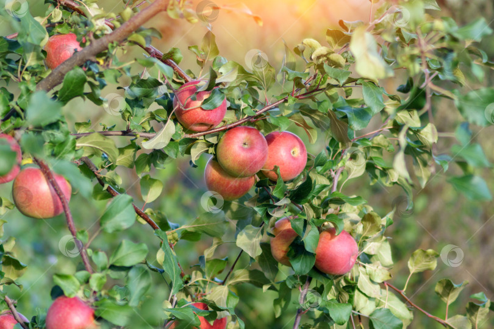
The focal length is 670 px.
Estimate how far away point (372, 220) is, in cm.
100.3
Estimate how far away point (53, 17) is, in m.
0.93
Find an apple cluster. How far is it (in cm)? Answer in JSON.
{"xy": [238, 147], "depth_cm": 96.3}
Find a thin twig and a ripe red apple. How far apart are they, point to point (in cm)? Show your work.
Thin twig: at (66, 209), depth ≈ 74.7 cm
Ripe red apple: at (38, 194), depth ≈ 82.3 cm
Gap in the image plane ≈ 5.7 cm
Depth gap = 82.3 - 74.7 = 7.6 cm
Distance = √(gap in the image plane² + depth gap²) = √(5.7² + 7.6²) = 9.5 cm
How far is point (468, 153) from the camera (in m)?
0.66
